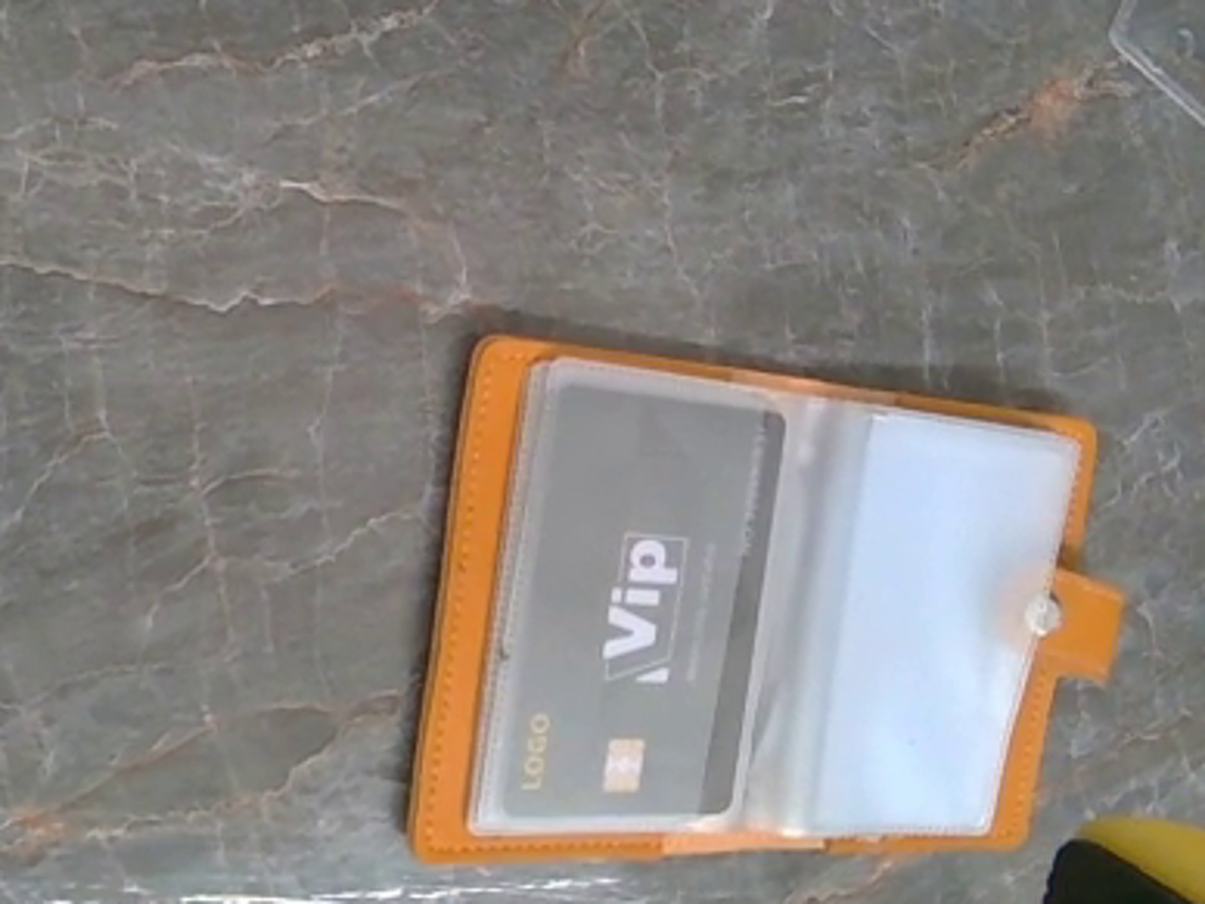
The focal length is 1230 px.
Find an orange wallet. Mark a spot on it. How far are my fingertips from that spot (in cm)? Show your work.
Where the fingertips would meet: pixel (447, 871), depth ≈ 9.4 cm
Orange wallet: pixel (1073, 641), depth ≈ 27.6 cm
Ahead = object depth − fingertip depth = 27.6 − 9.4 = 18.2 cm
Right of the fingertips ≈ 14.5 cm
Down from the fingertips ≈ 1.6 cm
Straight-line distance = √(ahead² + right² + down²) = √(18.2² + 14.5² + 1.6²) = 23.3 cm
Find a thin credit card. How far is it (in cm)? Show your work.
Pixel: (638, 548)
Edge pixels: (601, 828), (659, 375)
Apparent size = √((659 − 601)² + (828 − 375)²) = 457 px
Real size ≈ 9.2 cm
Depth = focal length × real size ÷ apparent size = 1230 × 9.2 ÷ 457 = 24.8 cm
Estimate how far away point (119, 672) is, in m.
0.222
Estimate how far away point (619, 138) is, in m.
0.247
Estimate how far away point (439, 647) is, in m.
0.235
